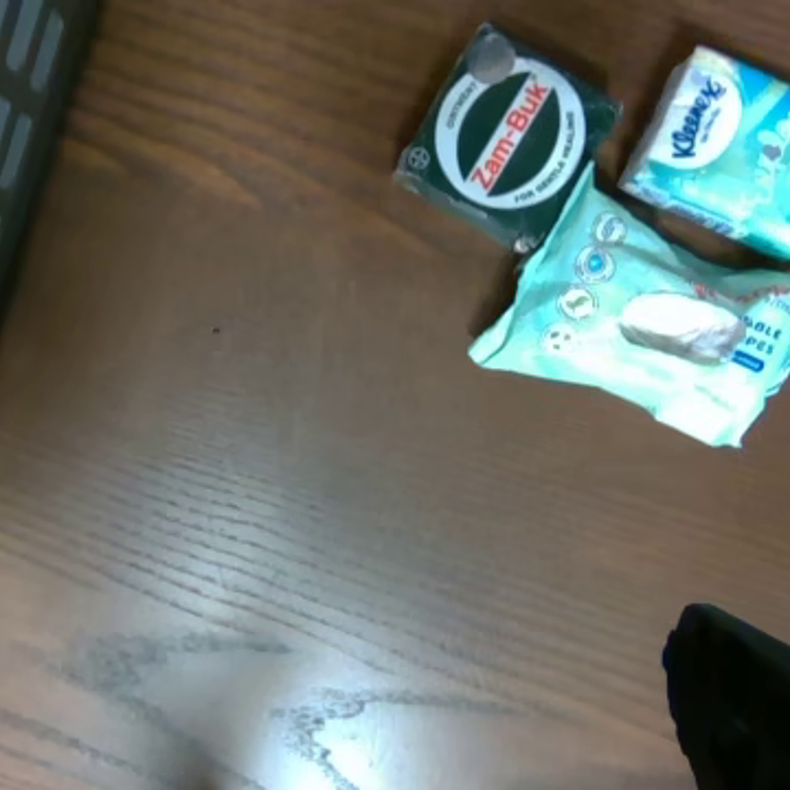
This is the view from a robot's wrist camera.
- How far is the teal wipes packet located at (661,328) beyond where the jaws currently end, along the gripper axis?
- That'd be 18.5 cm.
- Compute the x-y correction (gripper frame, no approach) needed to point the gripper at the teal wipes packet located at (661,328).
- Go 13.4 cm right and 2.4 cm down.
